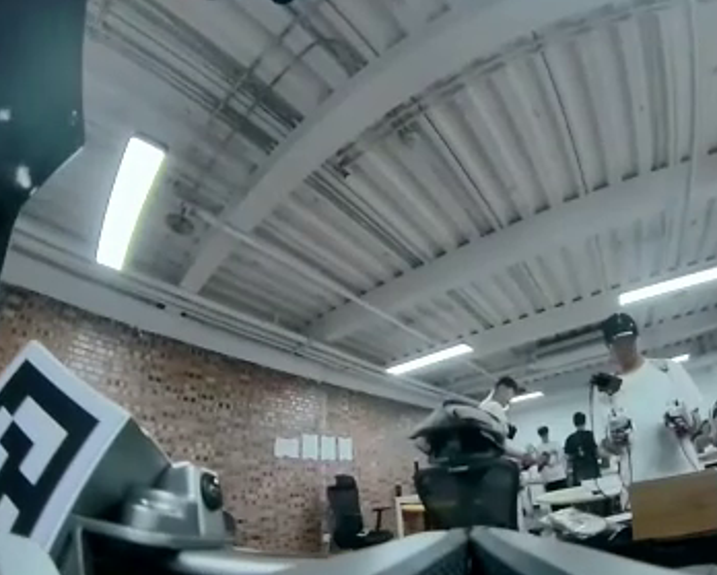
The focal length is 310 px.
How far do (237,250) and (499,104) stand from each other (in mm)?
2307

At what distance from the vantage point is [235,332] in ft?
11.002

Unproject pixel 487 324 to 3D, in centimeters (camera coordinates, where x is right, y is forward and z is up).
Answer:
(167.0, 386.3, -44.8)

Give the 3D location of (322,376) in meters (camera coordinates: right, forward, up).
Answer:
(-0.470, 3.830, -1.057)

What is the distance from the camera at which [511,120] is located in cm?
182.6

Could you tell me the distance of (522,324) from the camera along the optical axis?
11.849 ft

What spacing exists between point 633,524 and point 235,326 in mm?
3446

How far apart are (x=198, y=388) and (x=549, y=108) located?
12.055 ft

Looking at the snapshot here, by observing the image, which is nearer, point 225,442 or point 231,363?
point 225,442

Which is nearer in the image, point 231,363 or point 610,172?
point 610,172

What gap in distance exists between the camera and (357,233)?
275.8 cm

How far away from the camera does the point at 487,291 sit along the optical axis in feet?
10.765

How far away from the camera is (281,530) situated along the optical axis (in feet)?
8.787

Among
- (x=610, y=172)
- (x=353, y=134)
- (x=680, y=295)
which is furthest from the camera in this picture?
(x=680, y=295)

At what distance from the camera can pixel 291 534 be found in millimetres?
2715

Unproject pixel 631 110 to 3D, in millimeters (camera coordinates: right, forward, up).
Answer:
(1636, 1508, 1325)

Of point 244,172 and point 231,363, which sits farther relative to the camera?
point 231,363

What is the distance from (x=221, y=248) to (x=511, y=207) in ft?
7.300

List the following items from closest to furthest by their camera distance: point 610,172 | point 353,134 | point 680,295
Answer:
point 353,134, point 610,172, point 680,295

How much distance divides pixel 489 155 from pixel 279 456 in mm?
3425

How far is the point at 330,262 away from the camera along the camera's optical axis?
304.9 cm

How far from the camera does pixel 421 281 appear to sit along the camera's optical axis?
2.941 m

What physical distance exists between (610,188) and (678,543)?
8.388ft
